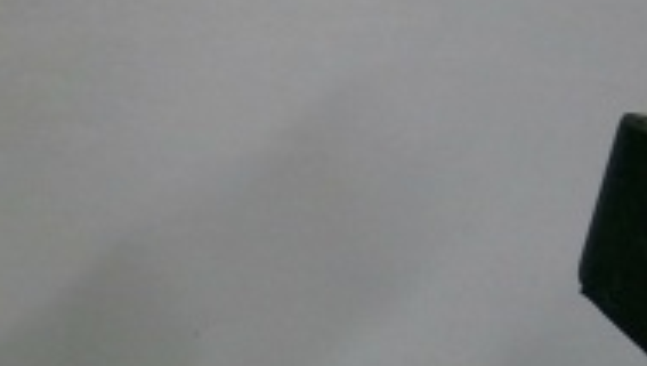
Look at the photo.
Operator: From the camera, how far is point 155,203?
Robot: About 14.9 centimeters
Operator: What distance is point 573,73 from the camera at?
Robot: About 18.9 centimeters
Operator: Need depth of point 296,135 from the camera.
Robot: About 16.4 centimeters
